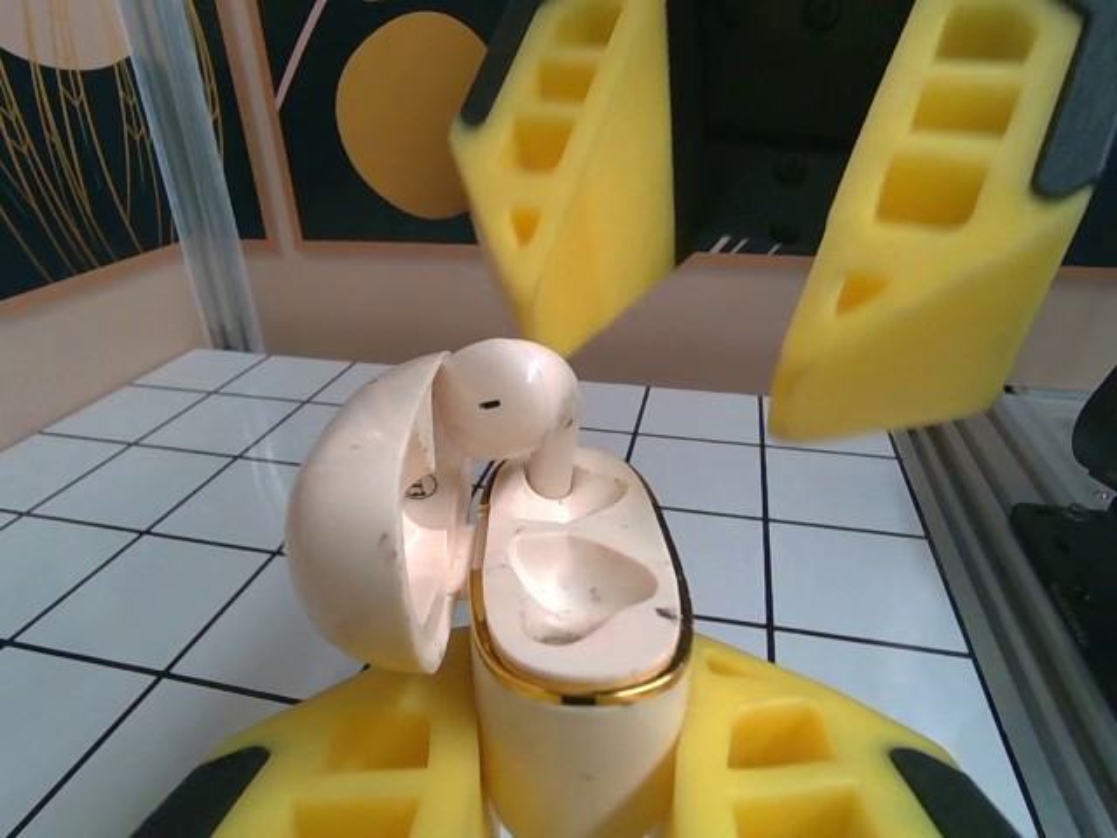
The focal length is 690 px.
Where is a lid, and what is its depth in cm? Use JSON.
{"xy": [358, 515], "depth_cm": 6.5}
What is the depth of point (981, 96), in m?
0.084
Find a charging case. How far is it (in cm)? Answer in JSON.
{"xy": [569, 697], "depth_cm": 5.9}
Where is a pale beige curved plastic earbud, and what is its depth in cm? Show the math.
Pixel: (510, 405)
Edge pixels: (442, 368), (576, 438)
Span in the image = sqrt((576 - 442)**2 + (438 - 368)**2) = 151 px
Actual span ~ 1.9 cm
Depth = focal length * actual span / span in the image = 690 * 1.9 / 151 = 8.7 cm
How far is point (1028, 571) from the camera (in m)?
0.404
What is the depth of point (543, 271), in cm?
9.4
